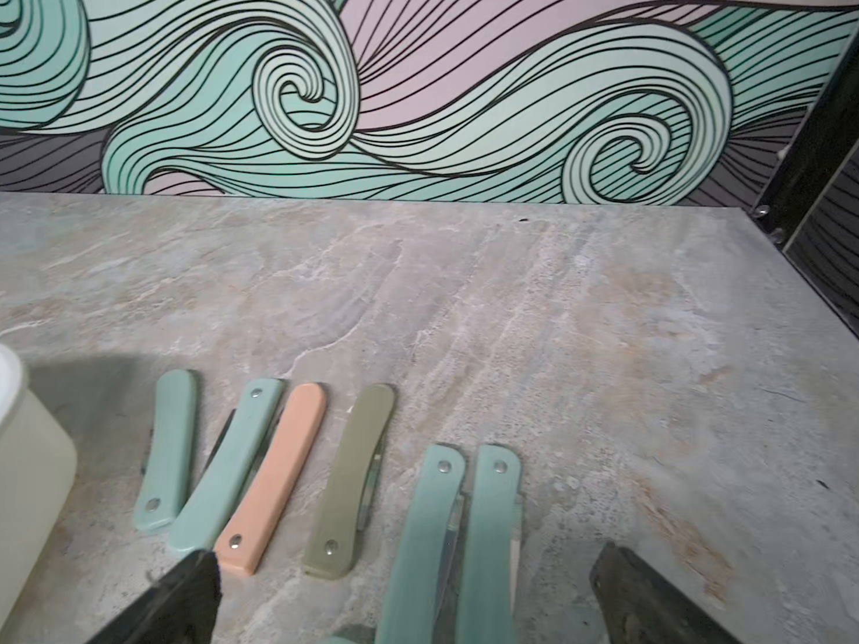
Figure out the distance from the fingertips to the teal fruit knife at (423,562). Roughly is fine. 3 inches
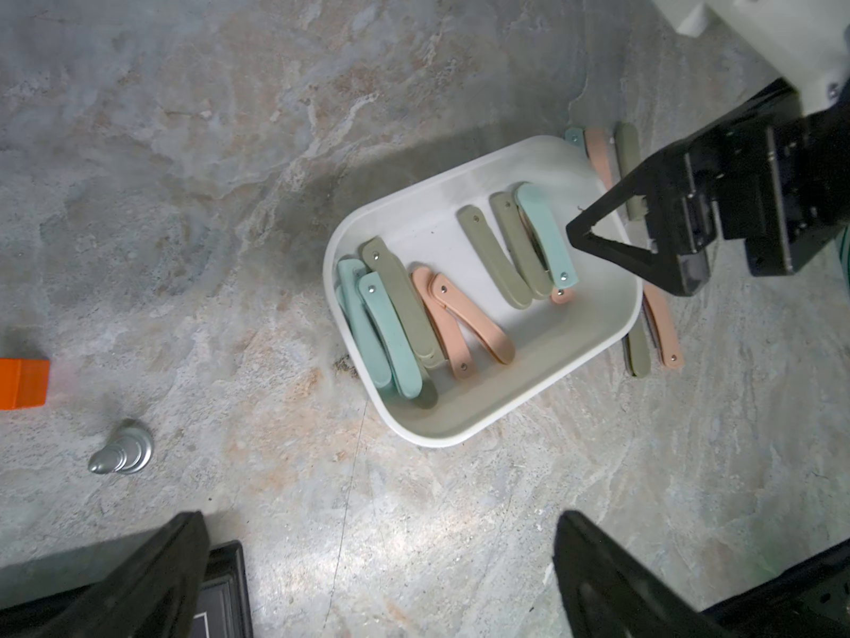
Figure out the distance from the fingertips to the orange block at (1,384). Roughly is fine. 10 inches
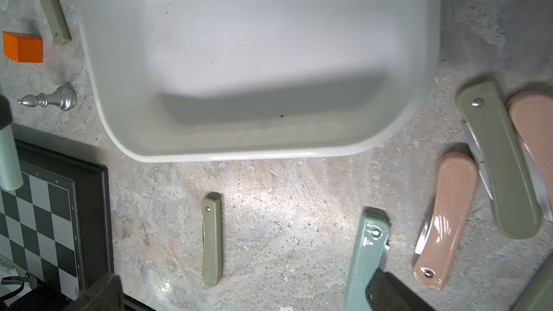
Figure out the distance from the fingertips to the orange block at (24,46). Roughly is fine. 15 inches
